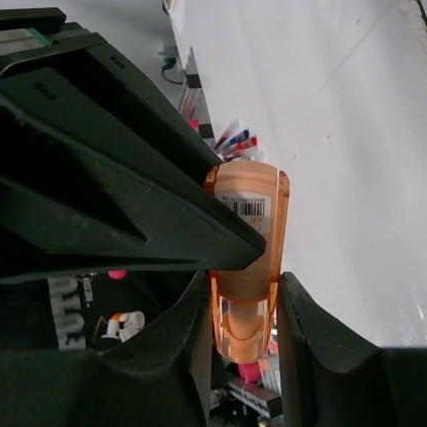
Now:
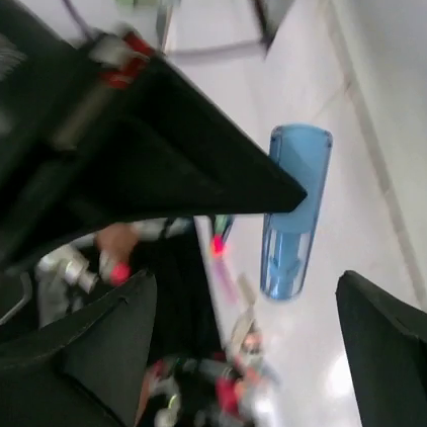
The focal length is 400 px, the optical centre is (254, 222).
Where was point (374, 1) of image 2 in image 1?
out of view
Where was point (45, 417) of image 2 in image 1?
on the gripper
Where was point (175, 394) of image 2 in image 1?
hidden
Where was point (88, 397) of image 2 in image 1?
on the gripper
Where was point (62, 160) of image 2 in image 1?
moved
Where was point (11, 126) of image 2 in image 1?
out of view
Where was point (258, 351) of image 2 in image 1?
hidden
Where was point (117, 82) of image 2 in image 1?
moved
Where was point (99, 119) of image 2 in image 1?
moved
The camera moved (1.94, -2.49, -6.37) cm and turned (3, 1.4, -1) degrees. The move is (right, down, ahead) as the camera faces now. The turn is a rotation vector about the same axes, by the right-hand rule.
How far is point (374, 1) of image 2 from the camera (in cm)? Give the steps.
Match in image 1: out of view, so can't triangulate
Depth ≈ 32.2 cm
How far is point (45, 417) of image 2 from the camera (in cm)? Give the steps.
Match in image 1: it moves with the camera, so can't triangulate
Depth ≈ 6.8 cm
